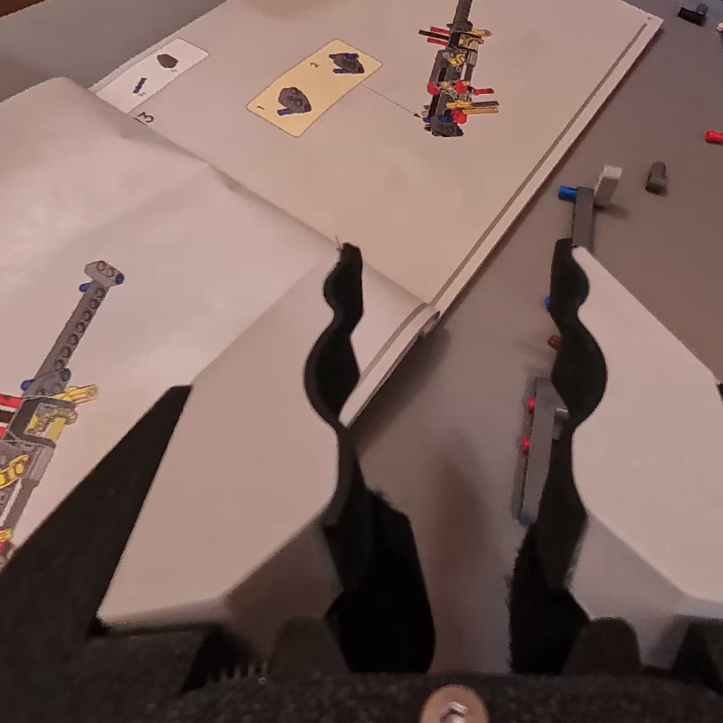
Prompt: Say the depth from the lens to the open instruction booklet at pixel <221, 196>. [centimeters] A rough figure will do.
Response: Its depth is about 24 cm.

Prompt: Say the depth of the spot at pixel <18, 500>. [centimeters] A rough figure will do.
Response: Its depth is about 20 cm.

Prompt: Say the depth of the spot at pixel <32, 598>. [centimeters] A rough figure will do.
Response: Its depth is about 7 cm.

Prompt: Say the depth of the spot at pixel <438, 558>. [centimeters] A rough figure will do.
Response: Its depth is about 20 cm.

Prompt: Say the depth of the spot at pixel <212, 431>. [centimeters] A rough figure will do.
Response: Its depth is about 9 cm.

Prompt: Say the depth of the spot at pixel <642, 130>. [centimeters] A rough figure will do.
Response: Its depth is about 28 cm.

